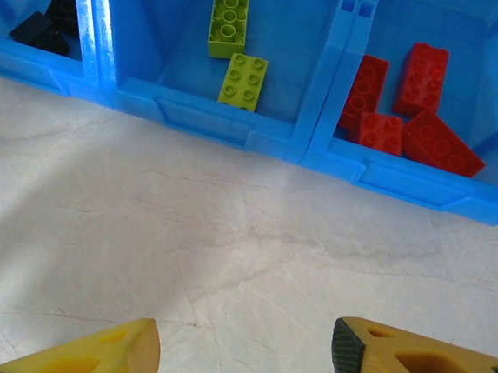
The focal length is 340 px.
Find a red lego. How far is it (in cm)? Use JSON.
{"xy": [421, 85], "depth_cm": 28.8}
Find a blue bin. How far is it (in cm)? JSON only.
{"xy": [481, 30], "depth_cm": 33.0}
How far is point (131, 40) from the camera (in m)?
0.240
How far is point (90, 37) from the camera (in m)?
0.216
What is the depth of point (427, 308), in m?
0.259
